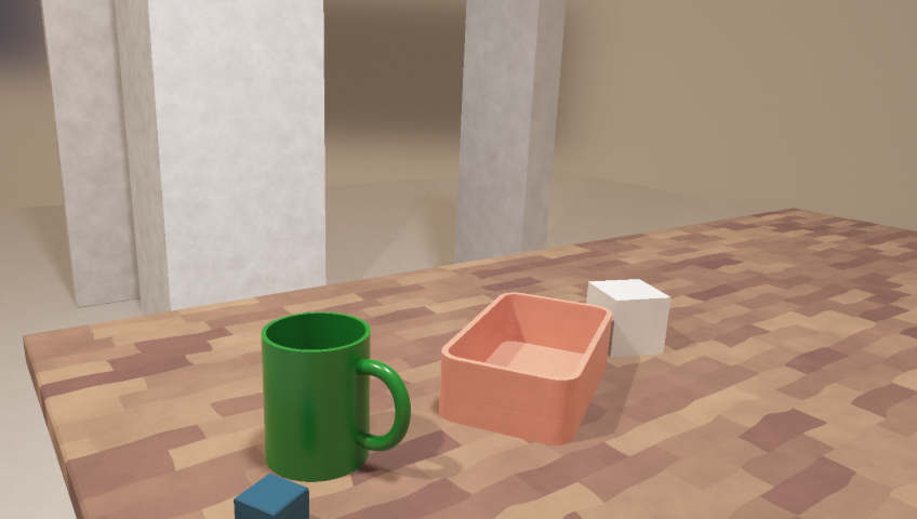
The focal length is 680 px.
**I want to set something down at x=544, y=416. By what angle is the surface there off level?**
90°

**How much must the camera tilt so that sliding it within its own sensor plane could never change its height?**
74°

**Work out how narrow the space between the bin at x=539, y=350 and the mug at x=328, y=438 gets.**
6cm

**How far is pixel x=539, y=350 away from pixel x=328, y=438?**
27cm

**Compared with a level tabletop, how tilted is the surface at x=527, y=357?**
0°

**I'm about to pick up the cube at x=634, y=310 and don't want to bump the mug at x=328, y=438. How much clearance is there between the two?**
26cm

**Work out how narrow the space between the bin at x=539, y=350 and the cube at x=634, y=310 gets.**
1cm

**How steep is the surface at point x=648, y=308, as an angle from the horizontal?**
90°

